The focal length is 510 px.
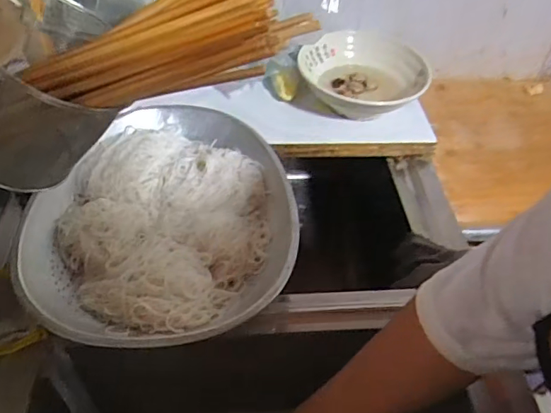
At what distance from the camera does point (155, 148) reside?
2.230ft

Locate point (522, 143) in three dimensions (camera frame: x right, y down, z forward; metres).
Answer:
(0.442, -0.112, 0.909)

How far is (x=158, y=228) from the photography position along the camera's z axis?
1.996 feet

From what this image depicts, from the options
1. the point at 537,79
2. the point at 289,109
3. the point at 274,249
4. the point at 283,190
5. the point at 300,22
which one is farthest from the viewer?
the point at 537,79

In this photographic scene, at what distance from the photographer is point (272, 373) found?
2.138 feet

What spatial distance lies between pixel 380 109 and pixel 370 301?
0.285m

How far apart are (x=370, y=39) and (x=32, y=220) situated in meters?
0.577

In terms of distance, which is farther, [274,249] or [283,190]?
[283,190]

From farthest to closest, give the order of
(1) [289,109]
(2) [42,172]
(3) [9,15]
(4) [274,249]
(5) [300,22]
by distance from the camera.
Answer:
(1) [289,109], (4) [274,249], (2) [42,172], (5) [300,22], (3) [9,15]

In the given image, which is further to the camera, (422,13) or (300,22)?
(422,13)

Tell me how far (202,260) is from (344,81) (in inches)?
15.31

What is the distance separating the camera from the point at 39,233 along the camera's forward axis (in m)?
0.593

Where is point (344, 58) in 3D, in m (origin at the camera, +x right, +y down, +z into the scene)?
(0.112, -0.239, 0.819)

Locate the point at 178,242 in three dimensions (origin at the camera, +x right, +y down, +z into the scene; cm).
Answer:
(-11.4, 4.2, 59.6)

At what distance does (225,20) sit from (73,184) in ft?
1.176

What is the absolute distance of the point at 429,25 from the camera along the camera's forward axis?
2.951ft

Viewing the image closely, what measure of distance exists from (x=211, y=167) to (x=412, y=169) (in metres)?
0.325

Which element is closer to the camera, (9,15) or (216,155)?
(9,15)

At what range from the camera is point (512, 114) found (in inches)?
38.27

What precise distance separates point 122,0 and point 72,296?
1.594 ft

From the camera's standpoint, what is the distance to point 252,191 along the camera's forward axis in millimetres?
647

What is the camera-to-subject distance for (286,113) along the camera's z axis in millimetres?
804

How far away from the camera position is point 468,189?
81.6cm
